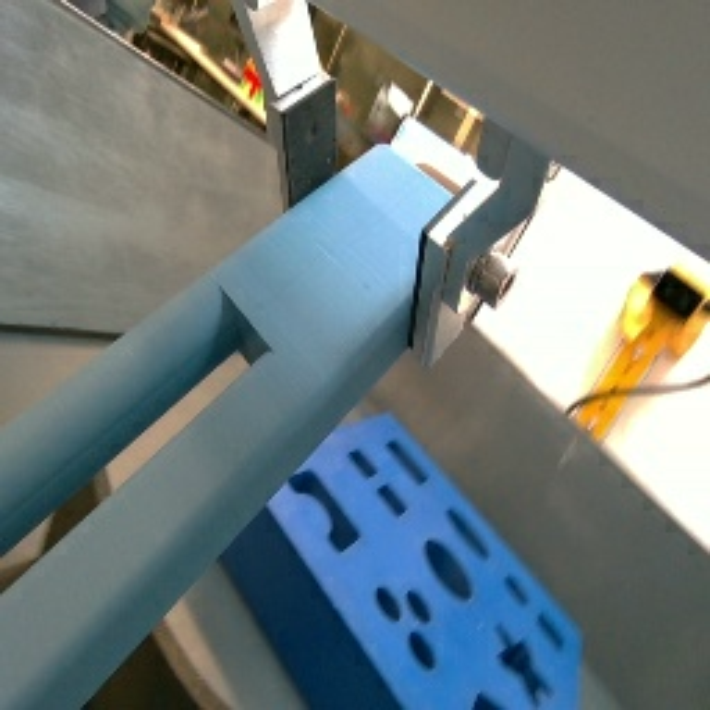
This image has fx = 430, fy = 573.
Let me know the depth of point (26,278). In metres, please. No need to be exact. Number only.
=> 0.31
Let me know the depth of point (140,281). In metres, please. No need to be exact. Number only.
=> 0.38
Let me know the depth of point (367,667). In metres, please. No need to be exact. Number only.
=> 0.22
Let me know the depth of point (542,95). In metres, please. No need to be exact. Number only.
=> 0.07
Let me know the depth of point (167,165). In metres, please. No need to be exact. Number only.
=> 0.42
